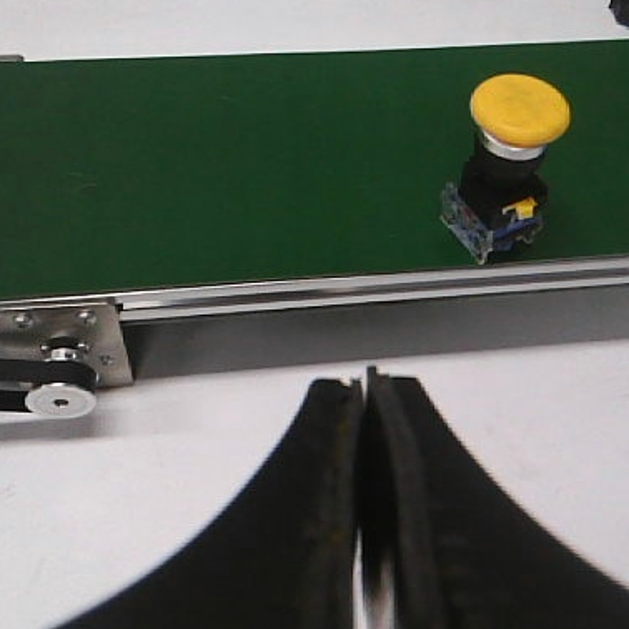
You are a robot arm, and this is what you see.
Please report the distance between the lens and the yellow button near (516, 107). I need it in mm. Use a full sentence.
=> From the viewpoint of this photo, the yellow button near (516, 107) is 317 mm away.
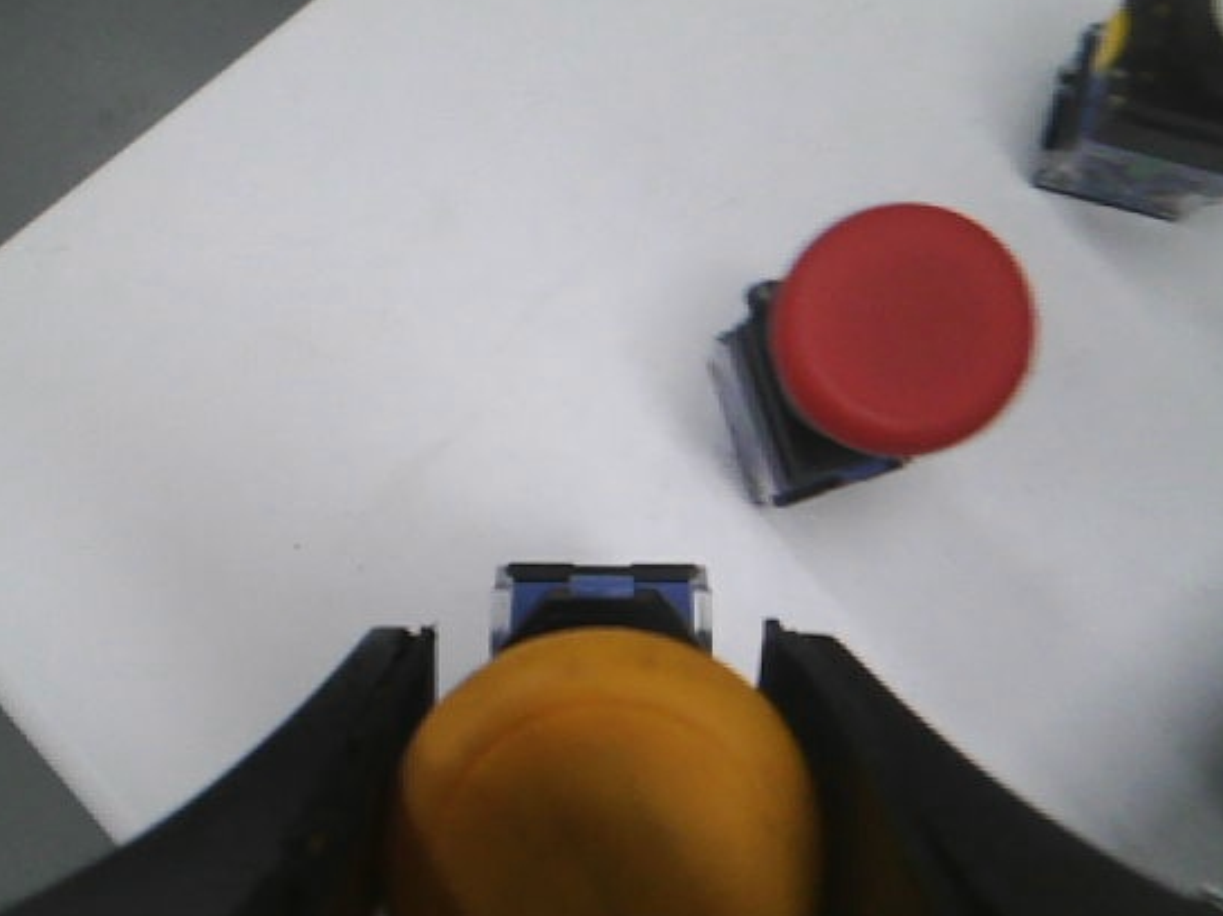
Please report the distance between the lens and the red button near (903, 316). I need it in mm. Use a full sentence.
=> From the viewpoint of this photo, the red button near (903, 316) is 157 mm away.
